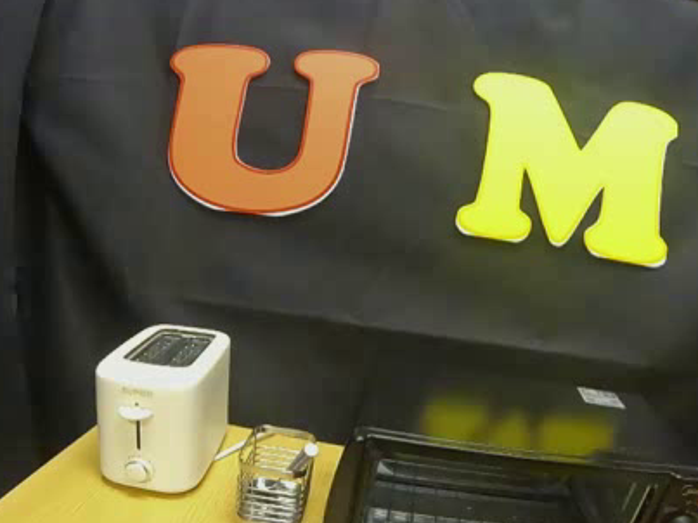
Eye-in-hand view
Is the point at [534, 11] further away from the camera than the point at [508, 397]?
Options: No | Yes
Yes
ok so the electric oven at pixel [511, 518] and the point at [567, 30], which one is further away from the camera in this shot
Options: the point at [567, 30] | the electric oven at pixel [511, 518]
the point at [567, 30]
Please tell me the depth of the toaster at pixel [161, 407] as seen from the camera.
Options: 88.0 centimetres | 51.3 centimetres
51.3 centimetres
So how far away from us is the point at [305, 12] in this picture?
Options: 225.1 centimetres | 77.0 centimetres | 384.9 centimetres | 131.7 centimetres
77.0 centimetres
